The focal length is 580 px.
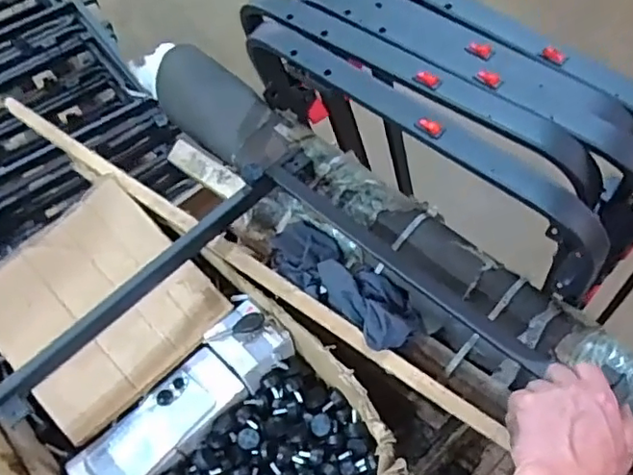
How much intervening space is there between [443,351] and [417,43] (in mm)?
352

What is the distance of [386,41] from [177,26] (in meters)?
1.95

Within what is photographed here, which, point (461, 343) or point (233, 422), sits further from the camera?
point (233, 422)

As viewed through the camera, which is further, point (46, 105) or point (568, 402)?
point (46, 105)

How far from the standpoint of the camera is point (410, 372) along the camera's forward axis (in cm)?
64.1

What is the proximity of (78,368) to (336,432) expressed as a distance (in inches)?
13.15

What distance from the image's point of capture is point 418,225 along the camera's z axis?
734mm

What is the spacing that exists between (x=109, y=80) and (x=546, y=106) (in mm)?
1555

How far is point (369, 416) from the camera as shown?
650 mm

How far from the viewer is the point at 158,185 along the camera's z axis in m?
1.59

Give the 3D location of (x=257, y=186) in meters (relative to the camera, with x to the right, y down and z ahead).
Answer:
(-0.073, -0.063, 0.743)

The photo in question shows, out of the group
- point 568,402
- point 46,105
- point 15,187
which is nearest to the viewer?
point 568,402

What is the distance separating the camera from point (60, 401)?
718 mm

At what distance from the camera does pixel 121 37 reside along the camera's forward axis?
235.9cm

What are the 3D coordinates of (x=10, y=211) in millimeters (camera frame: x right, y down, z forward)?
(-735, -60, 1456)

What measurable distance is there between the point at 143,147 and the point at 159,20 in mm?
974

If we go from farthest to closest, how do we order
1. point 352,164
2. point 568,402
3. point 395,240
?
1. point 352,164
2. point 395,240
3. point 568,402

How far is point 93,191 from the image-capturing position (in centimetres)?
83.0

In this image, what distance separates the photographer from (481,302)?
0.66m

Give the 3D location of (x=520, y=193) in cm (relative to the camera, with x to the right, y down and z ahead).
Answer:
(18.9, -4.0, 53.2)

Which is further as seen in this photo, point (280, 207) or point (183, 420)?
point (280, 207)

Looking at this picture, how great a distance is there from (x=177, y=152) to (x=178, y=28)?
65.39 inches

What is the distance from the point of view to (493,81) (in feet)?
1.97
